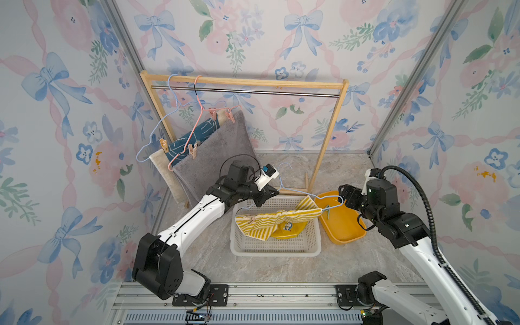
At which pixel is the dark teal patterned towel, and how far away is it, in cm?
(177, 148), 73.1 cm
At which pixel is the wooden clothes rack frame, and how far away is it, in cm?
(146, 77), 60.3 cm
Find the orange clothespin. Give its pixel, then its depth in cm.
(163, 143), 66.6 cm
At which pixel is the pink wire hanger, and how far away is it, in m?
(185, 151), 0.655 m
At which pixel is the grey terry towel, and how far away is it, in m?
(231, 143), 0.850 m
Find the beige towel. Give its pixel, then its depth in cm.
(161, 160), 71.3 cm
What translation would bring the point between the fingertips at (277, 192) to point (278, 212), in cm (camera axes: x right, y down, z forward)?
-0.3, 6.7, -4.9
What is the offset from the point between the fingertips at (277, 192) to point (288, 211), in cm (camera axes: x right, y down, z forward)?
3.4, 6.2, -6.3
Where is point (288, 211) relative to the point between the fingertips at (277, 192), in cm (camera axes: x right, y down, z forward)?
3.5, 6.4, -6.4
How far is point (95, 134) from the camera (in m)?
0.635
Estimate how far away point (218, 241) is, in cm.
89.0
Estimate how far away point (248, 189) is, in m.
0.681
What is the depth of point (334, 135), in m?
1.185
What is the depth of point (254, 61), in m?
0.877
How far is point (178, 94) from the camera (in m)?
0.985
